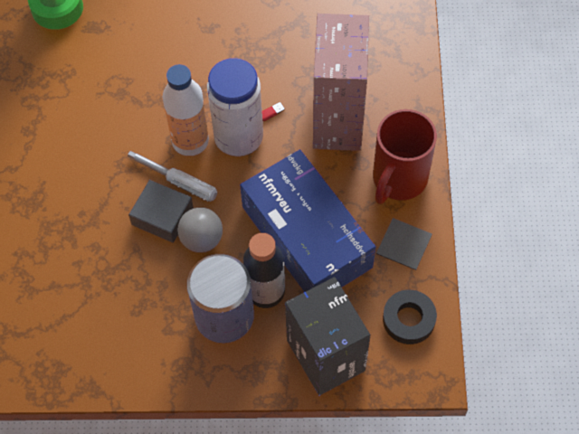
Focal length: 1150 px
- What's the range from the camera to the bottle at [185, 111]? A rough figure will do.
- about 1.4 m
- Need the closer of the spot at [63, 14] and the box at [340, 80] to the camera.
- the box at [340, 80]
- Along the viewing direction, how far away is the jar at [235, 107]? A rough figure will do.
- about 1.4 m
- How far is the spot at [229, 113] from me, looking through this camera? A rough figure will do.
- about 1.4 m
- Now determine: the spot at [208, 297] or the spot at [470, 300], which is farther from the camera?
- the spot at [470, 300]
- What is the distance between the camera and the spot at [507, 69]? A rough figure will do.
- about 2.3 m
- For this image, is the spot at [312, 33] less than 0.7 m away from the camera?
- no
- distance camera the spot at [263, 278]
A rough figure will do.
- about 1.4 m
